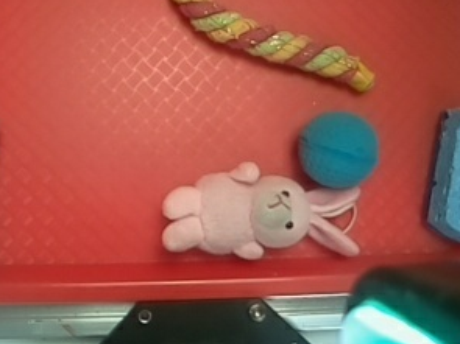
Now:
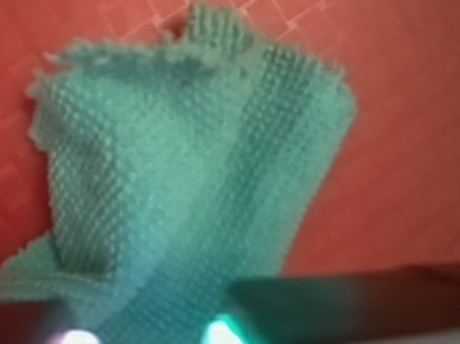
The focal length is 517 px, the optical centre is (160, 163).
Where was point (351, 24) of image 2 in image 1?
[35, 101]
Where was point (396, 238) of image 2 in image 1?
[80, 179]
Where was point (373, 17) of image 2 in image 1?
[43, 96]
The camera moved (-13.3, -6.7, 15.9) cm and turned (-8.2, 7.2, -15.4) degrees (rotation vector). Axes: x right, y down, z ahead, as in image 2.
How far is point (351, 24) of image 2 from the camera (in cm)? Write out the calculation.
Match in image 1: (35, 101)
Lens distortion: small
With the camera's turn undone = (35, 101) rotated by (8.2, -7.2, 15.4) degrees = (-8, -22)
Parallax in x = -8 - 351 = -359 px
Pixels from centre = -8 - 160 = -168 px
Depth = (focal length * move right - pixels from centre * move ahead) / parallax = (517 * (-13.3) - (-168) * 15.9) / (-359) = (-6876.1 - (-2671.2)) / (-359) = -4204.9 / (-359) = 11.7 cm
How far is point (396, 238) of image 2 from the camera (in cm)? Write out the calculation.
Match in image 1: (80, 179)
Lens distortion: small
With the camera's turn undone = (80, 179) rotated by (8.2, -7.2, 15.4) degrees = (20, 73)
Parallax in x = 20 - 396 = -376 px
Pixels from centre = 20 - 160 = -140 px
Depth = (focal length * move right - pixels from centre * move ahead) / parallax = (517 * (-13.3) - (-140) * 15.9) / (-376) = (-6876.1 - (-2226)) / (-376) = -4650.1 / (-376) = 12.4 cm
